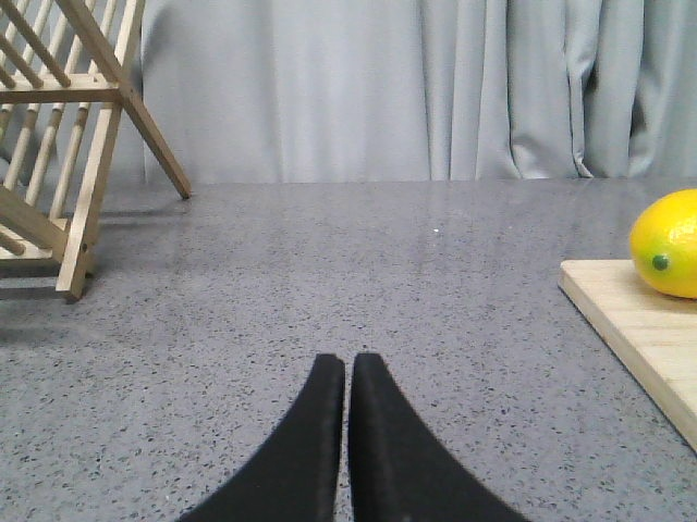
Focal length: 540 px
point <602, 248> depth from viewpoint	47 cm
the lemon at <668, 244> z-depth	30 cm
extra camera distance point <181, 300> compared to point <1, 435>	13 cm
